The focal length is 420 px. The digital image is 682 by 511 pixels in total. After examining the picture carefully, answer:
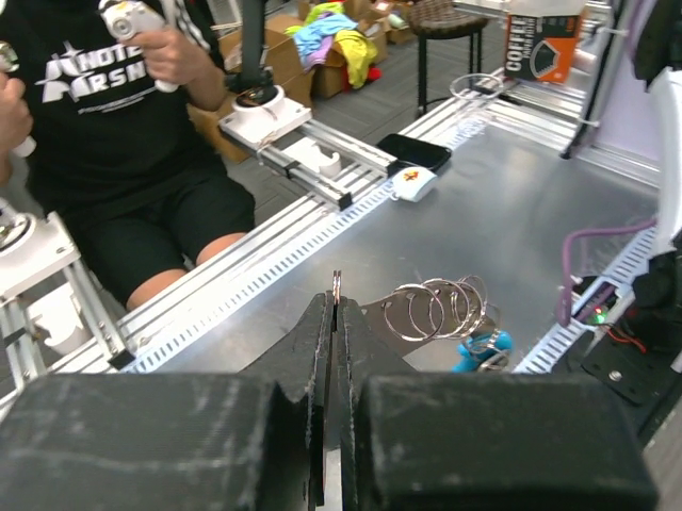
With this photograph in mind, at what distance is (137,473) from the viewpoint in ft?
0.095

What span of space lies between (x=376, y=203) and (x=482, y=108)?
1.132 feet

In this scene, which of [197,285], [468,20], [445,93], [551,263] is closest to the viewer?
[551,263]

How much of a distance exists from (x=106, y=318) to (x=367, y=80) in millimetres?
2478

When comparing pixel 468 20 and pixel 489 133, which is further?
pixel 468 20

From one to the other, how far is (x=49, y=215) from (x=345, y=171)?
22.39 inches

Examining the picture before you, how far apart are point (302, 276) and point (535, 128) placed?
1.744 ft

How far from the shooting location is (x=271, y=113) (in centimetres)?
83.7

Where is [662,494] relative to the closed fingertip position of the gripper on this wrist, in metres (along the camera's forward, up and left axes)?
(0.243, -0.209, -0.306)

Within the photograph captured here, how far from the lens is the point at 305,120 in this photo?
87.9cm

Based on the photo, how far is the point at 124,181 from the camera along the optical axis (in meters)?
0.834

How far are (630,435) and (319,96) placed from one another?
281.8 centimetres

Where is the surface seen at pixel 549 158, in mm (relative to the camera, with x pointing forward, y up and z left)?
(730, 171, -364)

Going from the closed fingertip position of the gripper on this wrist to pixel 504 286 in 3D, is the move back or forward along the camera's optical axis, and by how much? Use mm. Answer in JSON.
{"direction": "forward", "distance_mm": 422}

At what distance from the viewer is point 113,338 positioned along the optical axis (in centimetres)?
59.2

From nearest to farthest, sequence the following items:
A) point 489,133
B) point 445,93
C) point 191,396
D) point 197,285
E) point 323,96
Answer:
point 191,396 → point 197,285 → point 489,133 → point 445,93 → point 323,96

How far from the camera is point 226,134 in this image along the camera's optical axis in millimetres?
920

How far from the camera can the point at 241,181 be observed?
2.169 m

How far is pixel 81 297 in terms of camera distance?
658 mm

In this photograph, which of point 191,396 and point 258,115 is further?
point 258,115

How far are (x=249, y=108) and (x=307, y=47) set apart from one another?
1828 mm

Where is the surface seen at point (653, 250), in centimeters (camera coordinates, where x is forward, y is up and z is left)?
(43.8, 0.5, -33.1)

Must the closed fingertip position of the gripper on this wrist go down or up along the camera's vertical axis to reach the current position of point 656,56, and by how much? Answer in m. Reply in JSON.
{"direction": "up", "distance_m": 0.224}

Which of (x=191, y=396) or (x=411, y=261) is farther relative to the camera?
(x=411, y=261)

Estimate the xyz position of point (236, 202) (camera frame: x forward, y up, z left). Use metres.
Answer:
(0.867, 0.109, 0.221)

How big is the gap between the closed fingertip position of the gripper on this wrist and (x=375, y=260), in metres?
0.492

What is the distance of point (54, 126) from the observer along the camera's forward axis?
2.433 feet
